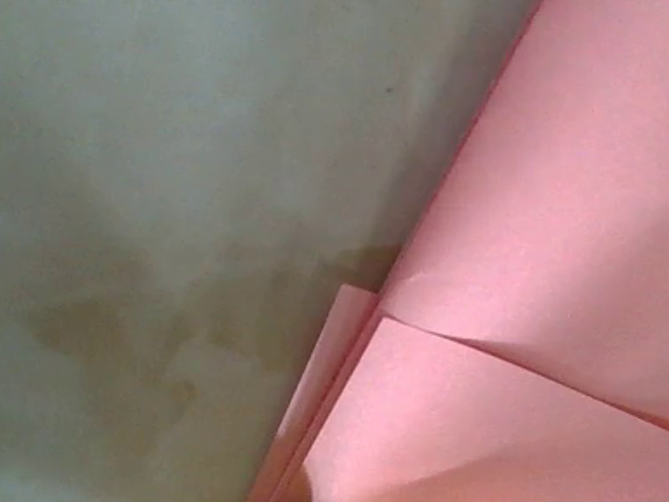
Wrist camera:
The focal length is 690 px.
How far does the camera sit from the point at (103, 294)? Reply in plain English. -> I'd say 7.8 cm.
How far is the point at (112, 490) located from the point at (103, 294)? Reply in plain English. -> About 2.6 cm.
What's the camera's distance to the point at (21, 51)? Reply in plain English. -> Around 7.1 cm.
Could you work out the distance between the point at (21, 51) and the point at (468, 105)? Reply in plain English. -> I'd say 5.1 cm.
How far back from the lens is the point at (112, 490)? Reply in plain English. -> Somewhere near 8.3 cm.
is the camera less than 10 cm away from the point at (103, 369) -> yes
what is distance of the point at (153, 151) to the camera
Reply in plain English. -> Close to 7.6 cm.
What distance is the point at (44, 73) from the camera at? Reply in plain English. -> It's roughly 7.2 cm from the lens.
